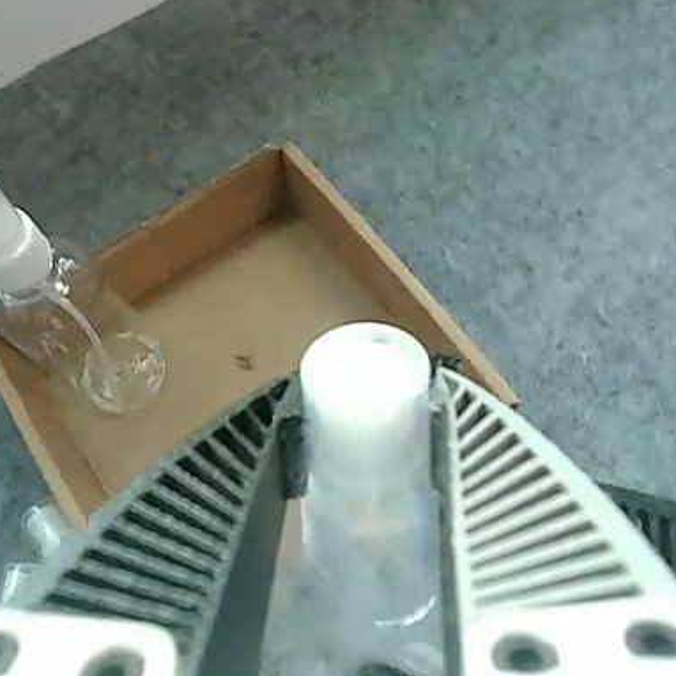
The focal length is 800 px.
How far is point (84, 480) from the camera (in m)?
0.31
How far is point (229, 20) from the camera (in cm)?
44.5
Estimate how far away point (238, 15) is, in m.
0.45
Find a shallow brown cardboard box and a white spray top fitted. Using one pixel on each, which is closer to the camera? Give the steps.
Shallow brown cardboard box: pixel (370, 253), depth: about 32.2 cm
White spray top fitted: pixel (45, 291), depth: about 26.2 cm
Compare the depths: 26.2 < 32.2
Answer: white spray top fitted
